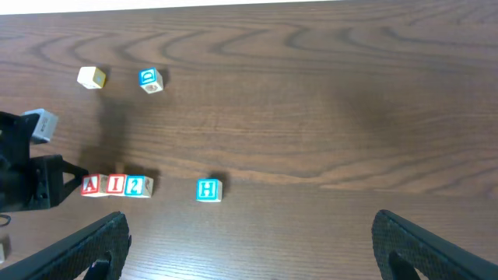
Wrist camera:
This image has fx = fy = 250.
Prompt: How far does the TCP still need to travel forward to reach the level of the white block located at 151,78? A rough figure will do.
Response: 0.36 m

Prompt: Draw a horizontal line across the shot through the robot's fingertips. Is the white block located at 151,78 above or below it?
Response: above

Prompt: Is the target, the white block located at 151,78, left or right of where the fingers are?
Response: left

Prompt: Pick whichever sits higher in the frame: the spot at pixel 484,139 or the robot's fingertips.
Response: the spot at pixel 484,139

